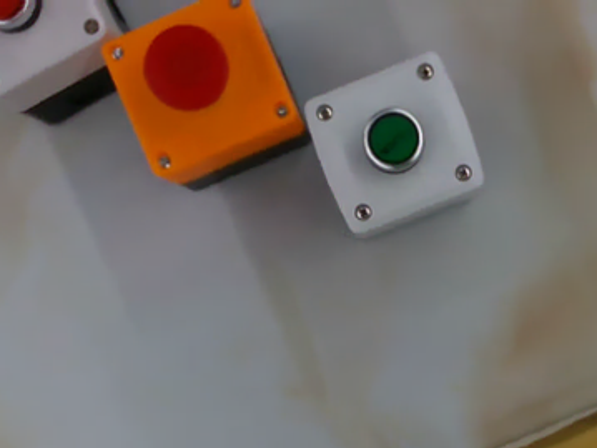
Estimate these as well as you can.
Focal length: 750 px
Question: If the camera panned right, would the red button @ column 188, row 69's distance from the centre of the view grow?
[A] yes
[B] no
Answer: A

Question: To protect a centred gripper from the green button @ column 394, row 134, on which side should a bumper pad go, right or left?
[A] right
[B] left
Answer: A

Question: If the green button @ column 394, row 134 gets towed away from the middle of the image, which side goes first, left or right?
[A] right
[B] left
Answer: A

